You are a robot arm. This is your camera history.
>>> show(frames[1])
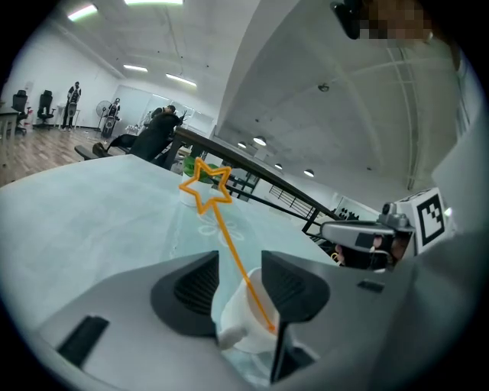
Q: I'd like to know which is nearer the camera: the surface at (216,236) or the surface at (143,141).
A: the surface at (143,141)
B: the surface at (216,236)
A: B
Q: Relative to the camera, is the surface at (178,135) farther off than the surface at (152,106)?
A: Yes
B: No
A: B
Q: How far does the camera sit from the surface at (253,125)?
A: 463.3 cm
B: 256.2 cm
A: A
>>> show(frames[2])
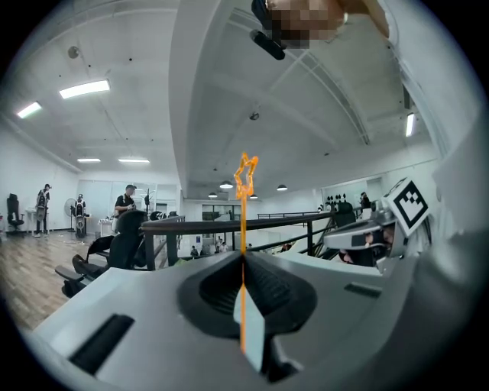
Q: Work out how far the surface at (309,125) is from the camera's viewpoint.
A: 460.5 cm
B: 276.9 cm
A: B
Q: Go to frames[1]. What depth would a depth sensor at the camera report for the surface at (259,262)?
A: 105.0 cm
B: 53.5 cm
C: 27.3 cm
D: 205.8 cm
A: C
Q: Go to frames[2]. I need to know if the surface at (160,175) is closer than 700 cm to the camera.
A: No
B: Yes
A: B
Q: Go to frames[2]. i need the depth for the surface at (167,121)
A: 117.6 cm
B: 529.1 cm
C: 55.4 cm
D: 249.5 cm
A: D
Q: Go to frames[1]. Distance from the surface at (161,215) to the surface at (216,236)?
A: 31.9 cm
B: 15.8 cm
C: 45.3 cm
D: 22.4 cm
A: B
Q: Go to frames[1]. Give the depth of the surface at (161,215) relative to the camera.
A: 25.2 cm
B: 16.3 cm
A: A
